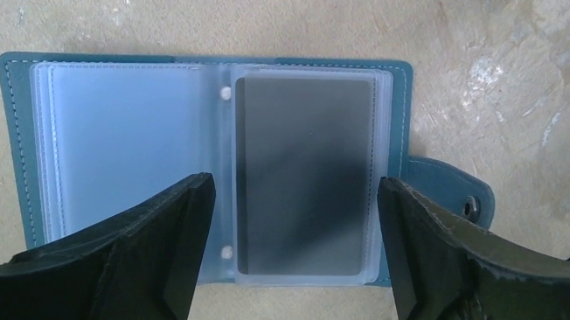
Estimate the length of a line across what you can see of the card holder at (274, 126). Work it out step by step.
Actual size ≈ 13.2 cm
Opposite edges: (38, 170), (383, 176)
Size in the image = √((383 − 38)² + (176 − 170)²) = 345 px
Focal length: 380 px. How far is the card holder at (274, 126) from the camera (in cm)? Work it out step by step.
Depth = focal length × actual size ÷ size in the image = 380 × 13.2 ÷ 345 = 14.5 cm
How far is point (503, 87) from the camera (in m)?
0.168
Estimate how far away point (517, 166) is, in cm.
17.5
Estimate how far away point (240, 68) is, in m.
0.150
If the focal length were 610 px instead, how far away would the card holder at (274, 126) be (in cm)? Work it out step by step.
Depth = focal length × actual size ÷ size in the image = 610 × 13.2 ÷ 345 = 23.3 cm
